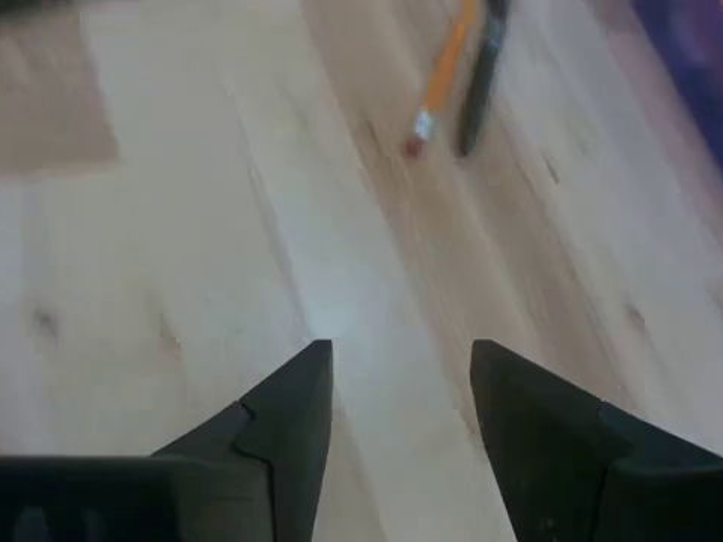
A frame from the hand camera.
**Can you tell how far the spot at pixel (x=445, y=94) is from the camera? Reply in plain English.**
The picture puts the spot at pixel (x=445, y=94) at a depth of 22.7 cm.

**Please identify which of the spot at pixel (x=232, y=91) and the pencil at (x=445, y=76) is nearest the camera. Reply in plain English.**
For the spot at pixel (x=232, y=91) versus the pencil at (x=445, y=76), closer to the camera is the spot at pixel (x=232, y=91).

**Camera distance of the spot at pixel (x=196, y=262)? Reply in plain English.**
The spot at pixel (x=196, y=262) sits 16.7 cm from the camera.

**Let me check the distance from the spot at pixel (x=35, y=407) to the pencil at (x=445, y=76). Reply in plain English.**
The 3D distance between the spot at pixel (x=35, y=407) and the pencil at (x=445, y=76) comes to 20.5 cm.

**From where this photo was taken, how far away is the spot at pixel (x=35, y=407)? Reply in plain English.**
From the lens, the spot at pixel (x=35, y=407) is about 13.9 cm away.

